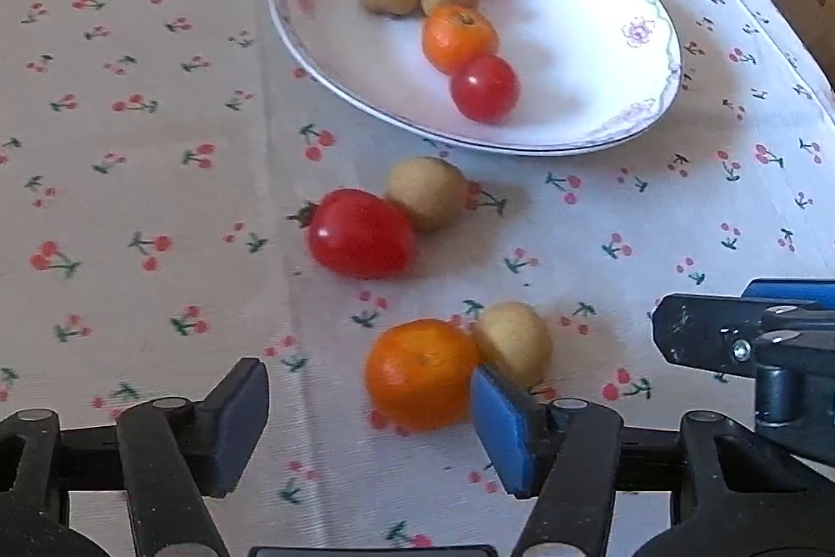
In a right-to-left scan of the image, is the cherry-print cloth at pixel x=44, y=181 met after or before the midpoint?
after

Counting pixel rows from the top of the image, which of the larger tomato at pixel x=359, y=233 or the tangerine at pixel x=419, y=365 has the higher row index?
the tangerine

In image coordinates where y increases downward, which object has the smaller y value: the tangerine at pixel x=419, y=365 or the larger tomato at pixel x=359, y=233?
the larger tomato

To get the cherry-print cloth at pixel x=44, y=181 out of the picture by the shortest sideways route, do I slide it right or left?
left

